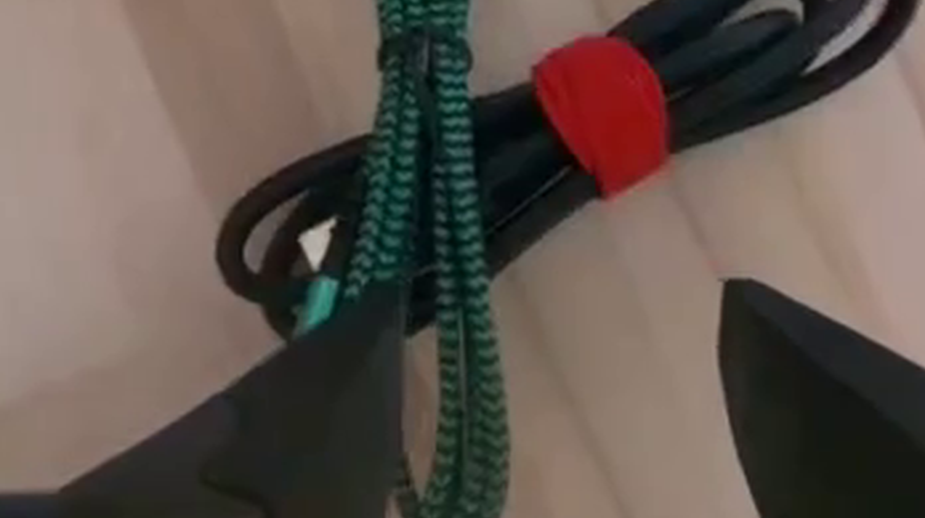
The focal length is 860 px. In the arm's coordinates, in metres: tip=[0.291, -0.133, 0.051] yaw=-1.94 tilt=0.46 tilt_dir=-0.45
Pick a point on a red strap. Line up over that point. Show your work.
Red strap: at (596, 83)
Where the gripper would land: (527, 293)
Gap right in the picture: about 0.009 m
Gap up in the picture: about 0.037 m
Picture right, in the arm's axes = (cos(yaw), sin(yaw)) = (cos(-1.94), sin(-1.94)) = (-0.361, -0.933)
Picture up, in the arm's axes = (-sin(yaw), cos(yaw)) = (0.933, -0.361)
Move = gap right * picture right + gap up * picture up = 0.009 * (-0.361, -0.933) + 0.037 * (0.933, -0.361) = (0.031, -0.022) m
New position = tip + move = (0.291, -0.133) + (0.031, -0.022) = (0.322, -0.155) m
Length of the move = sqrt(0.031^2 + (-0.022)^2) = 0.038 m
Lined up to begin with (within 0.02 m)? 0.038 >= 0.02, so no
